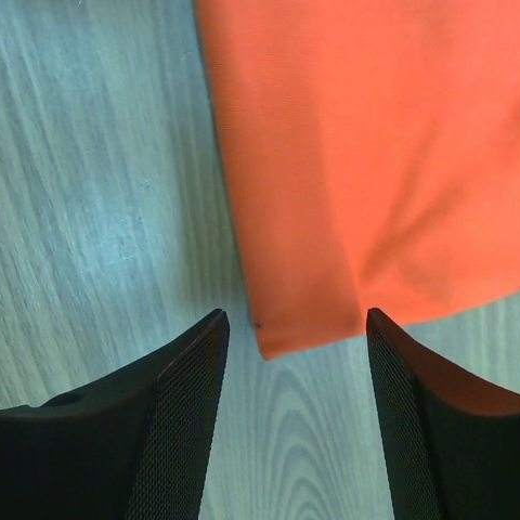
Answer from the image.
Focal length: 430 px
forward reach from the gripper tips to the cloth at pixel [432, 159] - 5.5 cm
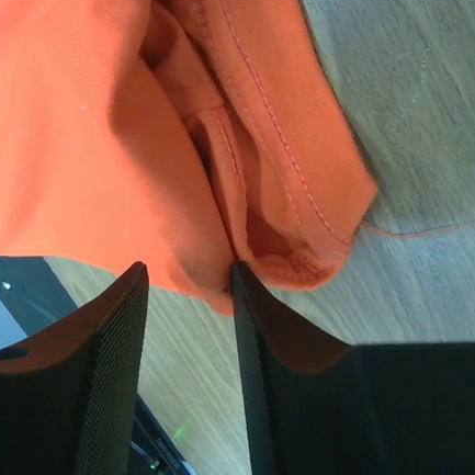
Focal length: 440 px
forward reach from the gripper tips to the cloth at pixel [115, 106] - 3.5 cm
